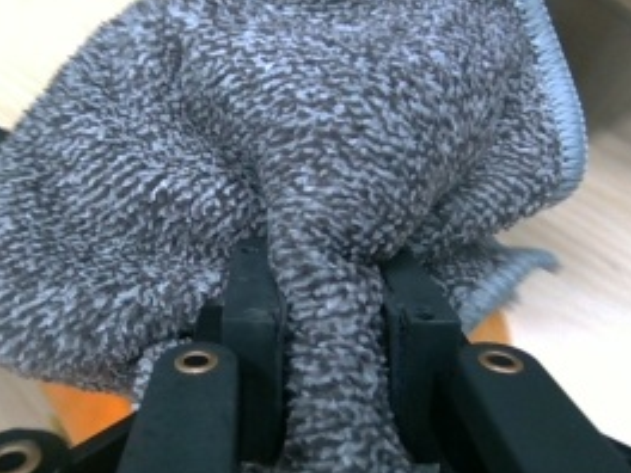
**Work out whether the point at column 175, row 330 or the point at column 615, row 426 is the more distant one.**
The point at column 615, row 426

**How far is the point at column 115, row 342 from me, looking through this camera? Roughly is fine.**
About 83 millimetres

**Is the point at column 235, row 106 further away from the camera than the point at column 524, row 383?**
Yes

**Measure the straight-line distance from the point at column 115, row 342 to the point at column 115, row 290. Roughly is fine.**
About 9 millimetres

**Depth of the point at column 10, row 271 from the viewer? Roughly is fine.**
About 86 millimetres

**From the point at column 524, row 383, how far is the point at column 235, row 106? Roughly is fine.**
About 62 millimetres

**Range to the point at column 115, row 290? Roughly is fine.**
About 86 millimetres

